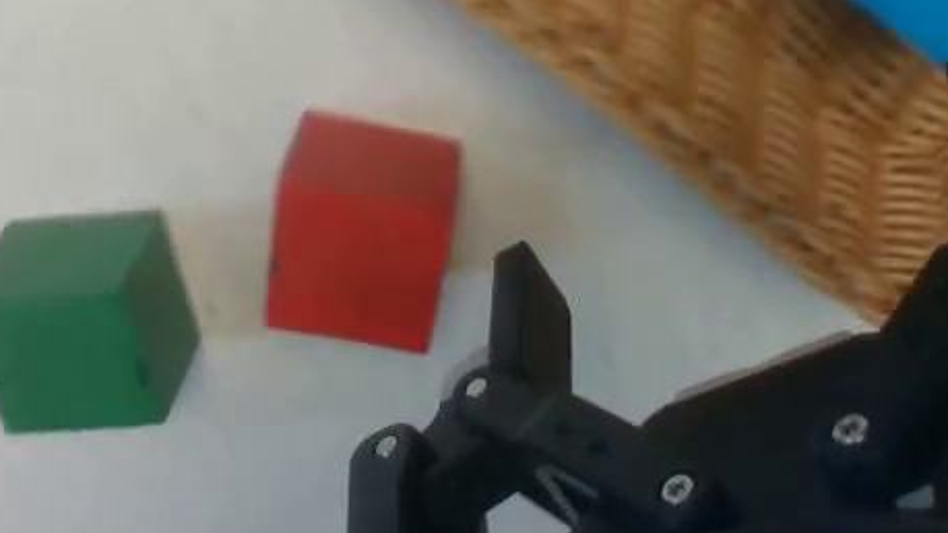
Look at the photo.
Counting sideways only, which of the green block seen at (x=77, y=317) or the red block seen at (x=366, y=197) sits farther from the left side of the frame? -> the red block
Which arrow key, left or right, moves a cursor on this image from the green block seen at (x=77, y=317) toward the red block seen at (x=366, y=197)? -> right
